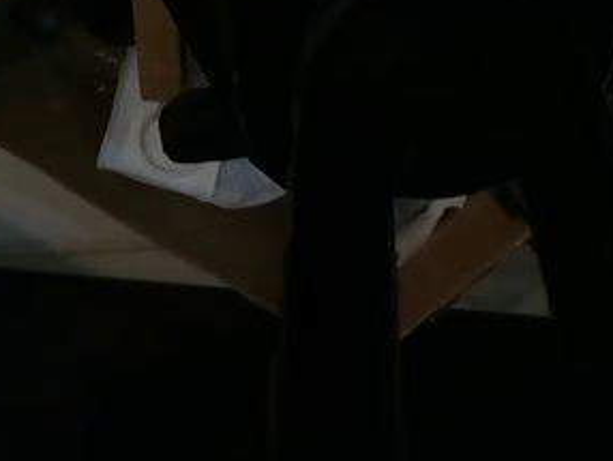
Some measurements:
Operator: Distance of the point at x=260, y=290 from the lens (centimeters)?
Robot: It's roughly 79.7 cm from the lens.
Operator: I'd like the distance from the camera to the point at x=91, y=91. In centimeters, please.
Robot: Close to 81.2 cm.
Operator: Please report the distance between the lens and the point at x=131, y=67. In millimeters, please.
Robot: I'd estimate 723 mm.
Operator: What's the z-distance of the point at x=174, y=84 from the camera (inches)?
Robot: I'd say 27.1 in.
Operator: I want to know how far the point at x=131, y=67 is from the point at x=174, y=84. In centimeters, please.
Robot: It comes to 5.8 cm.
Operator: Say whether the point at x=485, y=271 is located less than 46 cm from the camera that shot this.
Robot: no
